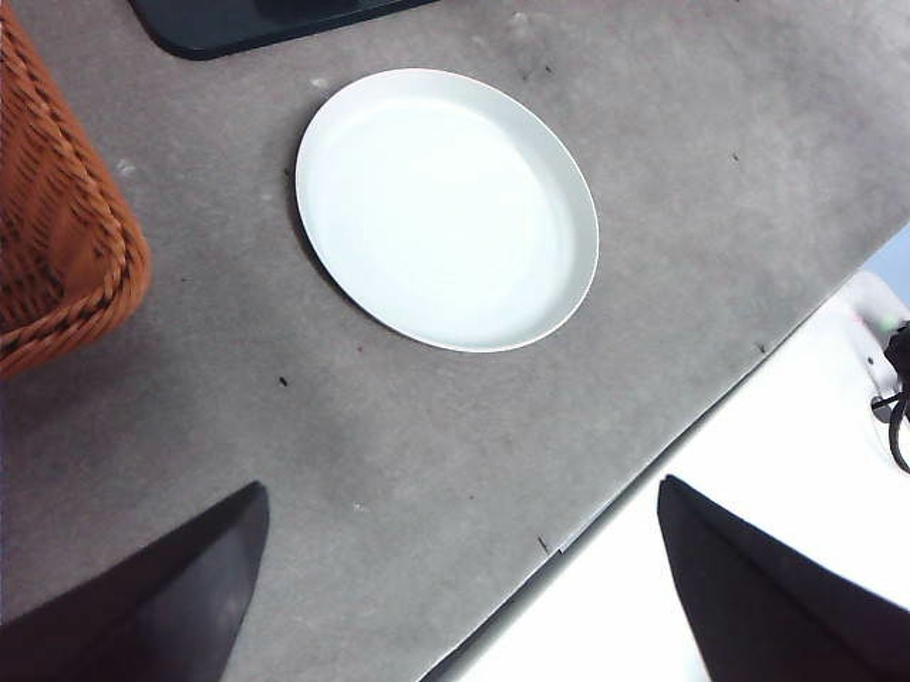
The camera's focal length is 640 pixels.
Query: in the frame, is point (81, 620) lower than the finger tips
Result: yes
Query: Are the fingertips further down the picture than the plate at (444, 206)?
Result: yes
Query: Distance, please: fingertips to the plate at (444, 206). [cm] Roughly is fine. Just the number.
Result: 29
